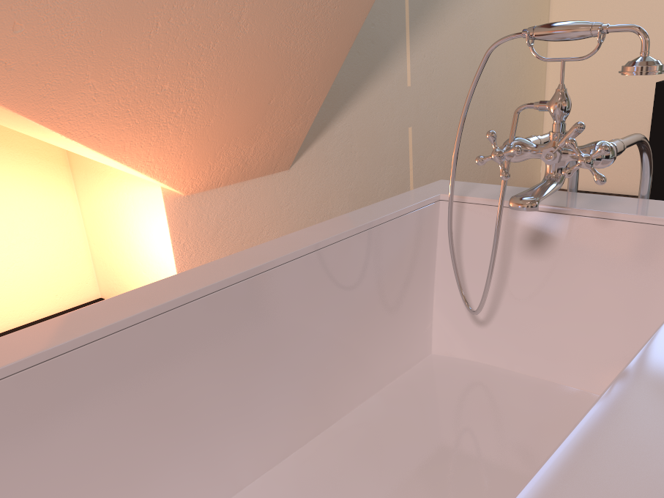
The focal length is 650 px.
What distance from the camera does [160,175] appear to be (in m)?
2.00

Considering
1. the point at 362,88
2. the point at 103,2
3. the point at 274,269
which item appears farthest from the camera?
the point at 362,88

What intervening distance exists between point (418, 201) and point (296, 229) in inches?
47.1

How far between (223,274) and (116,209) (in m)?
1.39

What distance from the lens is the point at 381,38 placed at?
285cm

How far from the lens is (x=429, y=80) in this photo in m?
3.19

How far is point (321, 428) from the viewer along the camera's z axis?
127 cm

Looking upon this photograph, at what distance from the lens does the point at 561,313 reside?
1.38m

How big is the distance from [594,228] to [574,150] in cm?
30

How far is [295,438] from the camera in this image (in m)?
1.22

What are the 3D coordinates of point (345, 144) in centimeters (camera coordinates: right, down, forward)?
(6, -44, 278)

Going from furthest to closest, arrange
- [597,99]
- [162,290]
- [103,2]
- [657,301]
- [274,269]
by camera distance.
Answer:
[597,99], [103,2], [657,301], [274,269], [162,290]

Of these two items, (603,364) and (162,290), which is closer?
(162,290)

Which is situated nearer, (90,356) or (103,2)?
(90,356)

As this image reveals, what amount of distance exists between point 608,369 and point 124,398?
949 mm

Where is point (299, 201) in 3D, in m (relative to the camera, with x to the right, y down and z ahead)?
(-0.13, -0.19, 2.61)

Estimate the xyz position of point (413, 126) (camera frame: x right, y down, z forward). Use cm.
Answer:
(39, -59, 314)

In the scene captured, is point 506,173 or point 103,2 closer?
point 506,173

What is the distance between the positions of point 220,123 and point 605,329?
126 cm

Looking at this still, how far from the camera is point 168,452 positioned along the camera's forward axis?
102cm

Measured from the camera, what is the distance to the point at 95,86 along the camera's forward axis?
5.10 feet

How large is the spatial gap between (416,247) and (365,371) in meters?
0.31

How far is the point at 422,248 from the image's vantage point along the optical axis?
4.95 ft
